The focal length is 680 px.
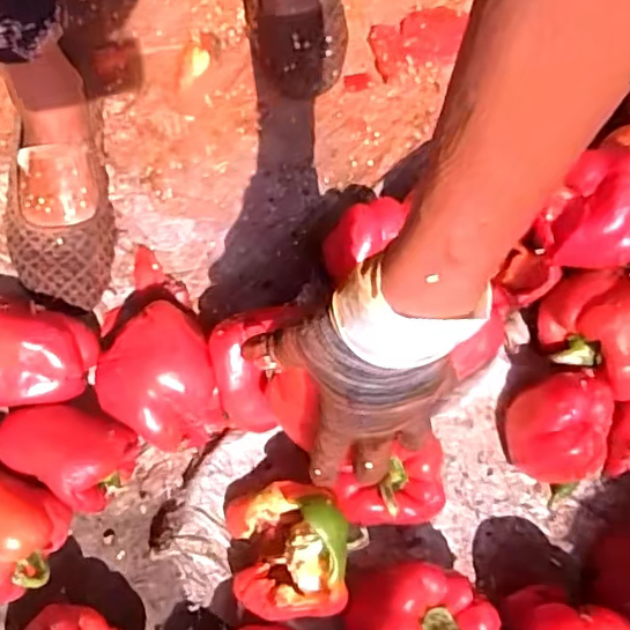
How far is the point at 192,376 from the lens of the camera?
1.675ft

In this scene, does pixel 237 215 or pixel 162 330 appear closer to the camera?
pixel 162 330

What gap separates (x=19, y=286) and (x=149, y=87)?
0.774 ft

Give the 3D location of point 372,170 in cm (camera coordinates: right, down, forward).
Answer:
(5.1, -13.5, 65.6)

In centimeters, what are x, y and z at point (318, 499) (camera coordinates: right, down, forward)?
(0.1, 12.8, 46.9)

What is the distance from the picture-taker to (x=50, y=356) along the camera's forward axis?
1.609 ft

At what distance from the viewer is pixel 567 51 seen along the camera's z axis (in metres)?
0.24

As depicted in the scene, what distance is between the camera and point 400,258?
326 mm

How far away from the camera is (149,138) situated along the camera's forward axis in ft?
2.09

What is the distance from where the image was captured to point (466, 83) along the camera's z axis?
27.1 centimetres

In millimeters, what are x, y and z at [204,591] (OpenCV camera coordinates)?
(-84, 208, 499)

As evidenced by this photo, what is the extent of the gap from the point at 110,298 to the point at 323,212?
0.21 m

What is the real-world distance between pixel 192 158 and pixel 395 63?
22.7 cm

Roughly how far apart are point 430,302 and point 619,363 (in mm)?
284

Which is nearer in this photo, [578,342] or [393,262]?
[393,262]

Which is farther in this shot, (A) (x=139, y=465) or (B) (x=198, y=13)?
(B) (x=198, y=13)

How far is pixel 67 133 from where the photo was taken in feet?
1.78

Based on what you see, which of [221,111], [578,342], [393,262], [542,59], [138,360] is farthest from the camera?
[221,111]

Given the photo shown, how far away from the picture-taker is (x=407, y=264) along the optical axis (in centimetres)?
32.2

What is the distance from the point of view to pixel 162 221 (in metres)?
0.61

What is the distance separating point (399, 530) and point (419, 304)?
28.1 cm

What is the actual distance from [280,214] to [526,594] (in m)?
0.37

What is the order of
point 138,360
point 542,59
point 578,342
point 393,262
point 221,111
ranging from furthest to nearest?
point 221,111, point 578,342, point 138,360, point 393,262, point 542,59
